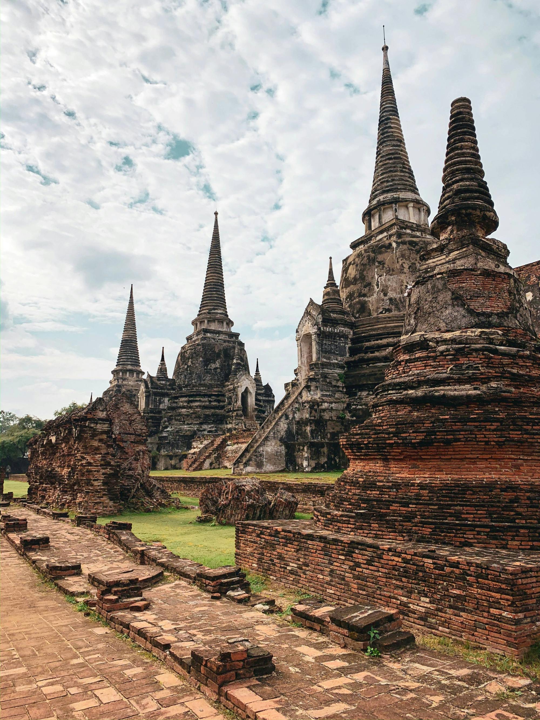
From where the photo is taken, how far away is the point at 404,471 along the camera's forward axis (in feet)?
22.3

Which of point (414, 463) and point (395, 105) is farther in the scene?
point (395, 105)

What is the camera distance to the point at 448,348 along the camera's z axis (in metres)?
7.31

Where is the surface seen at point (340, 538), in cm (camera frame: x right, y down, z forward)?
(86, 216, 630)

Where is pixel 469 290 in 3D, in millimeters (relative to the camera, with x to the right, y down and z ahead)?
(3008, -1046, 7859)

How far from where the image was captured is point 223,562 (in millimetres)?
8391

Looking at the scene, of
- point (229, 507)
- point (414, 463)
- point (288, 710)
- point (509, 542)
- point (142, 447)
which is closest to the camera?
point (288, 710)

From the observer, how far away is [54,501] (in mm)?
16797

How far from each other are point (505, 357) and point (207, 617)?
4987 mm

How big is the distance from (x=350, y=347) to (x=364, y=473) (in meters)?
12.7

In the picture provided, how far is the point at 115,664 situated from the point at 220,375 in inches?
1088

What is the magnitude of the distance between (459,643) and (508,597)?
679 mm

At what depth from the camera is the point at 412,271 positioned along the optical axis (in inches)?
781

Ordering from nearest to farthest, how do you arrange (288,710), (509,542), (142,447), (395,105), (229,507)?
(288,710) → (509,542) → (229,507) → (142,447) → (395,105)

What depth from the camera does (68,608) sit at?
6.28 meters

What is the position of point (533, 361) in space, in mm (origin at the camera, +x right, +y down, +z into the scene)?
(3655, 22, 7223)

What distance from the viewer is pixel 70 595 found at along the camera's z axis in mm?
6703

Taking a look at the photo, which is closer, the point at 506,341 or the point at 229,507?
the point at 506,341

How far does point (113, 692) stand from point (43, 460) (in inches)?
650

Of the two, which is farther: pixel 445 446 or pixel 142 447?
pixel 142 447

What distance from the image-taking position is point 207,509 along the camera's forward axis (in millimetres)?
13703

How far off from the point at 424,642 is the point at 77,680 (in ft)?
10.0

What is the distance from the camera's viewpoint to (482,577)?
4684 mm
